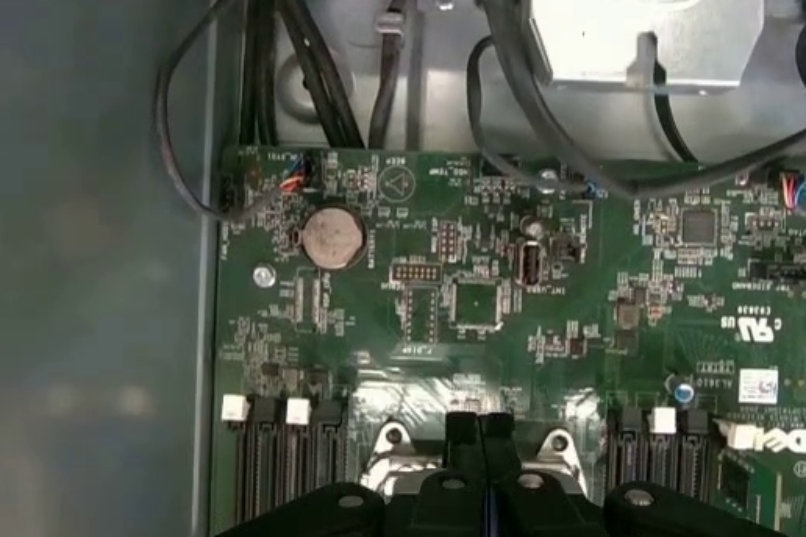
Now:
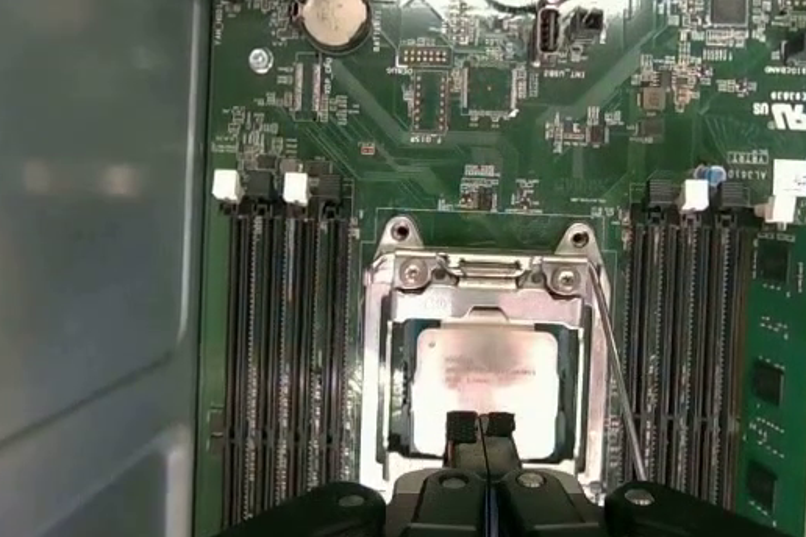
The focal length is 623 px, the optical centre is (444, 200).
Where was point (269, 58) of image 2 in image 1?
[272, 274]
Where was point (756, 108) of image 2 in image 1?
[724, 321]
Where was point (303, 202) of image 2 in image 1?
[304, 422]
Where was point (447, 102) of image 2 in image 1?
[437, 316]
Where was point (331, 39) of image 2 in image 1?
[330, 263]
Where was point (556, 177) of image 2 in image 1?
[538, 385]
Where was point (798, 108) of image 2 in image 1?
[763, 321]
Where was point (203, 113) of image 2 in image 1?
[211, 323]
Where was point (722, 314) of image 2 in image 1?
hidden
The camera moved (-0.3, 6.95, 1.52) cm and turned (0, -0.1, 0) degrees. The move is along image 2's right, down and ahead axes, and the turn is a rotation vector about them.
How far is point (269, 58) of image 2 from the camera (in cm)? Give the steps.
Same point in image 1: (272, 274)
Lens distortion: small
Corrected for the turn = (272, 274) rotated by (0, 0.1, 0) degrees = (273, 274)
Parallax in y = 274 - 58 = 216 px
Pixels from centre = 274 - 200 = 74 px
Depth = (focal length * move down - pixels from centre * move ahead) / parallax = (623 * 6.95 - 74 * 1.52) / 216 = (4329.85 - 112.48) / 216 = 4217.37 / 216 = 19.5 cm
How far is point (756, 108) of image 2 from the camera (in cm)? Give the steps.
Same point in image 1: (724, 321)
Lens distortion: small
Corrected for the turn = (724, 321) rotated by (0, 0.1, 0) degrees = (725, 321)
Parallax in y = 321 - 108 = 213 px
Pixels from centre = 321 - 200 = 121 px
Depth = (focal length * move down - pixels from centre * move ahead) / parallax = (623 * 6.95 - 121 * 1.52) / 213 = (4329.85 - 183.92) / 213 = 4145.93 / 213 = 19.5 cm
